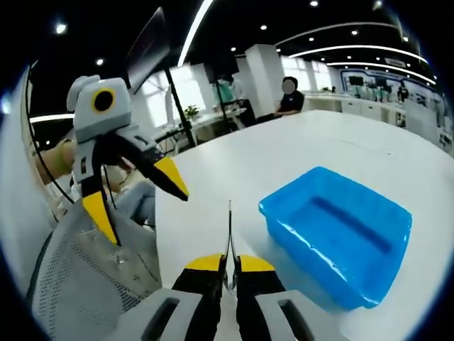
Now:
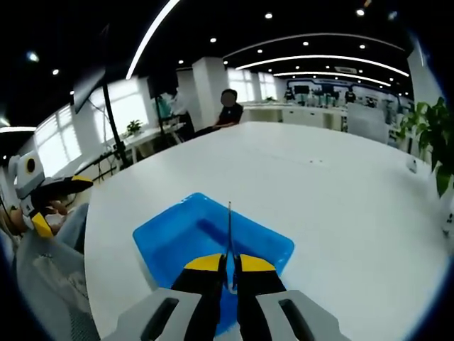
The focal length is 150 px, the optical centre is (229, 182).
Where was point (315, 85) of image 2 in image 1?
[368, 77]
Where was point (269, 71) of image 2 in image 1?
[322, 60]
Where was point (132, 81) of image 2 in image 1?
[185, 68]
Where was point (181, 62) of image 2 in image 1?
[233, 49]
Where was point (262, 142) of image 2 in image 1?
[339, 130]
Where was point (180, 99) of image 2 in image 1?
[238, 86]
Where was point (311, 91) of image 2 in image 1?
[365, 83]
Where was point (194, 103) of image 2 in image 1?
[252, 90]
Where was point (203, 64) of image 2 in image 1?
[256, 51]
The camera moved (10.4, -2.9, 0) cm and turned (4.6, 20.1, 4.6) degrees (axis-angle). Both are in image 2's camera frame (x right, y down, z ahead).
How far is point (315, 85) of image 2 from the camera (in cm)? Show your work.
Match in image 1: (368, 77)
Lens distortion: too large to triangulate
Depth by eye ≈ 390.6 cm
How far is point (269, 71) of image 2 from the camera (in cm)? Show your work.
Match in image 1: (322, 60)
Lens distortion: too large to triangulate
Depth by eye ≈ 474.6 cm
